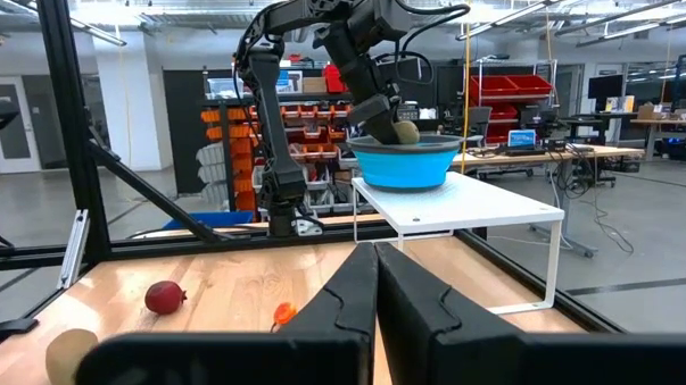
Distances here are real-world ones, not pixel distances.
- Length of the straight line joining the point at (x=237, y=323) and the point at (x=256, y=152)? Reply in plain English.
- The point at (x=237, y=323) and the point at (x=256, y=152) are 2.23 m apart.
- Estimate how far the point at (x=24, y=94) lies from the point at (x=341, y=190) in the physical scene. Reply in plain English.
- In the real scene, the point at (x=341, y=190) and the point at (x=24, y=94) are separated by 4.65 m, point to point.
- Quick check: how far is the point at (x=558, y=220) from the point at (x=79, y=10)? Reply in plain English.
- From the point at (x=558, y=220) to the point at (x=79, y=10) it is 5.77 m.
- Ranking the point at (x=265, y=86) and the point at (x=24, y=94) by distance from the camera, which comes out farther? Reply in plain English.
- Comparing how far the point at (x=265, y=86) and the point at (x=24, y=94) are from the camera, the farther is the point at (x=24, y=94).
